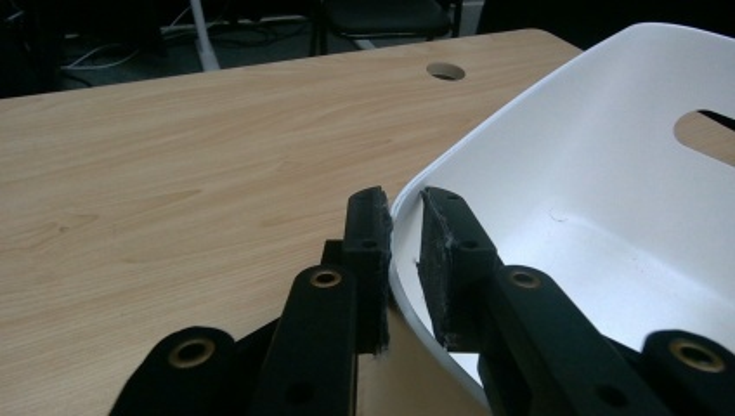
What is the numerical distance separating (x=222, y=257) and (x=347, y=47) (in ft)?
3.923

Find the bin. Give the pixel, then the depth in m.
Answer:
(607, 198), 0.264 m

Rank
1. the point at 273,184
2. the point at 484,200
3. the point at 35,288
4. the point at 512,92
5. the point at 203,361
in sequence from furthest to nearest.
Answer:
the point at 512,92 → the point at 273,184 → the point at 35,288 → the point at 484,200 → the point at 203,361

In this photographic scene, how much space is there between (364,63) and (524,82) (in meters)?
0.204

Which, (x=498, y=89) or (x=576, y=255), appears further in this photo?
(x=498, y=89)

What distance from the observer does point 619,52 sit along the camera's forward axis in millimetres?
215

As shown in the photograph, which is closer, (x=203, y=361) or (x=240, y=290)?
(x=203, y=361)

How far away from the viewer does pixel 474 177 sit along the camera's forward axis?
17.9cm

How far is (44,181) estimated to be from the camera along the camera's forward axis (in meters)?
0.294

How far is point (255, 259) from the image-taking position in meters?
0.257

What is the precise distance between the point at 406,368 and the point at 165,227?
24.3 centimetres

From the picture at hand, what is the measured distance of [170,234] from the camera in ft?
0.875

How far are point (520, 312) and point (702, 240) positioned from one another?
259 mm

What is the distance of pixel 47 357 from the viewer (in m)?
0.202

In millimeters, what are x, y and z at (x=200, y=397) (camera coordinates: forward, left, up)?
(51, 23, -26)

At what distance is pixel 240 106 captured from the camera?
0.387 meters

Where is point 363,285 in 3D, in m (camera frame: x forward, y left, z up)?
(0.079, 0.001, -0.016)

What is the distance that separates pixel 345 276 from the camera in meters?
0.073
